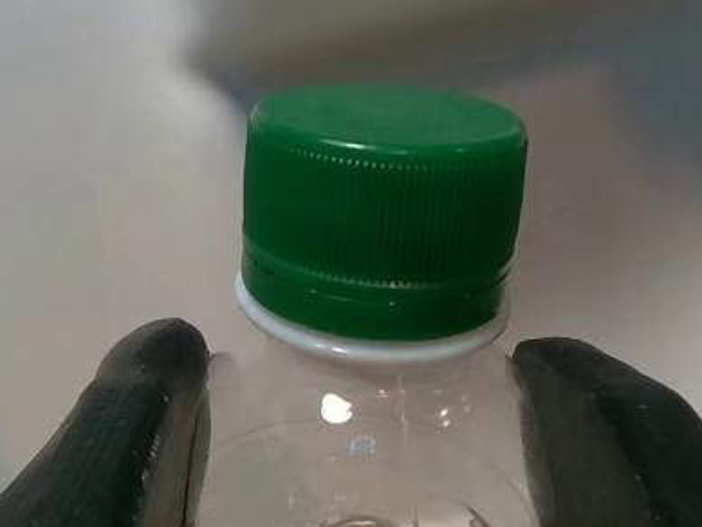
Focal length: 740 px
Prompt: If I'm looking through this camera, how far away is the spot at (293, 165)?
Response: 7 cm

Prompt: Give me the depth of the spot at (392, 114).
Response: 8 cm

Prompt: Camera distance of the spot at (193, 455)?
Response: 8 cm

